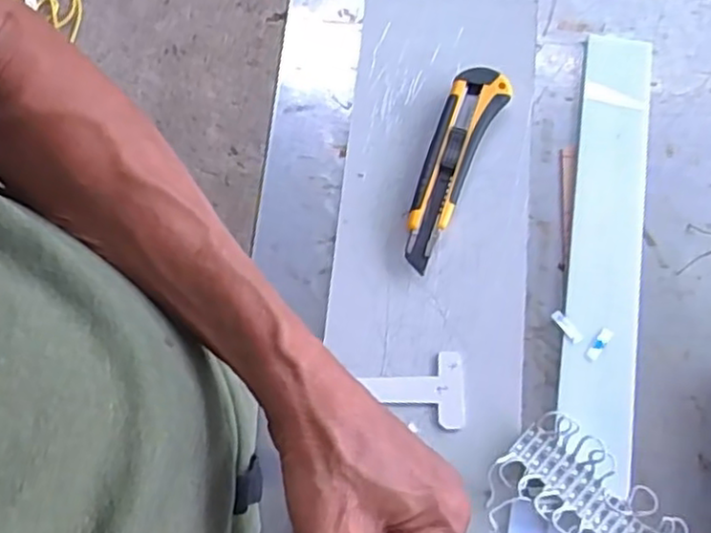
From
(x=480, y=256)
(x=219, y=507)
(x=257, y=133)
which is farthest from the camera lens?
(x=257, y=133)

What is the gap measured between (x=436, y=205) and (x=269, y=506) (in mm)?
239

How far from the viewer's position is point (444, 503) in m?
0.289

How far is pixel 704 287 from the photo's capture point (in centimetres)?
49.7

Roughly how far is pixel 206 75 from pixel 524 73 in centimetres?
101.0

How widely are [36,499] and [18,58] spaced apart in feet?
0.629

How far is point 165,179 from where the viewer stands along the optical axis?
0.312 m

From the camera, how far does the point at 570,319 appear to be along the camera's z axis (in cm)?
48.5

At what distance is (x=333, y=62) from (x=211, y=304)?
31.4 cm

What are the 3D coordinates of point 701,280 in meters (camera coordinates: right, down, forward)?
(0.245, 0.010, 0.498)

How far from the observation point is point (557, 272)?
50.2 centimetres

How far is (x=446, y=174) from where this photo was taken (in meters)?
0.502

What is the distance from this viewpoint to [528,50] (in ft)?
1.803

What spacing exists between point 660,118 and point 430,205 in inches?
7.72

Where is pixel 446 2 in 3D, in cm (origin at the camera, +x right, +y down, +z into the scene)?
(7.4, -21.4, 56.0)

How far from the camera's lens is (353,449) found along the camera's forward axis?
282 mm

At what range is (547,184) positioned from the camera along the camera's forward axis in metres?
0.522

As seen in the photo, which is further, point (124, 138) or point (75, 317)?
point (124, 138)

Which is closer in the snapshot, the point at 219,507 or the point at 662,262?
the point at 219,507

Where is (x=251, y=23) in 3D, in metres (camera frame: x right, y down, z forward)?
(-0.218, -0.511, 1.440)

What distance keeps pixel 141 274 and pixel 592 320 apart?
0.315 m

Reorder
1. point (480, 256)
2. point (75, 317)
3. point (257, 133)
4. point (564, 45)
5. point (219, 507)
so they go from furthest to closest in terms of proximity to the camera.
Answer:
point (257, 133) > point (564, 45) > point (480, 256) > point (219, 507) > point (75, 317)
